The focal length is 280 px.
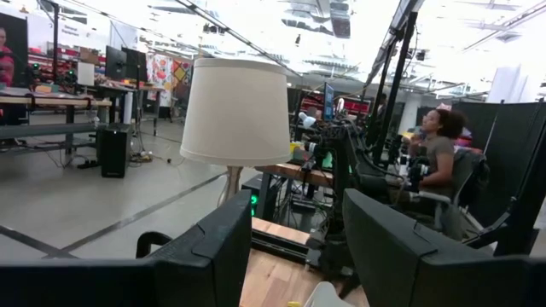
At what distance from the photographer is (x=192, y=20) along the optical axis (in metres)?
5.386

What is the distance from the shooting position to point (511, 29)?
3.797m

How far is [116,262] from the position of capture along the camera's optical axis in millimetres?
35

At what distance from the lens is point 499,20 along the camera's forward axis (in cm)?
385.6

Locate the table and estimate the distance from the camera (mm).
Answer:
[277,277], 663 mm

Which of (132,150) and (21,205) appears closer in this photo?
(21,205)

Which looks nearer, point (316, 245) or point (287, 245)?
point (316, 245)

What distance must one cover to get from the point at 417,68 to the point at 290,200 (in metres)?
3.701

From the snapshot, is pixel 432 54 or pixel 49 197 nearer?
pixel 49 197

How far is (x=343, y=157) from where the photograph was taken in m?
0.753

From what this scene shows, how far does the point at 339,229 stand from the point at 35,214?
9.007 ft

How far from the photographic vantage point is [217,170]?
4.456m

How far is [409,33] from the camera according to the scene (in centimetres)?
162.2

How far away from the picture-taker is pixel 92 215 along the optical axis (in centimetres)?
246.8

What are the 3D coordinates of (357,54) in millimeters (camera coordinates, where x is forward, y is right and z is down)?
(5148, 1539, -1902)

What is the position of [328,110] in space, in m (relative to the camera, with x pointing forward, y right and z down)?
(3.182, 0.613, -0.522)

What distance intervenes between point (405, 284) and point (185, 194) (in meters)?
3.450

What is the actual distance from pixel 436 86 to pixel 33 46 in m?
6.332
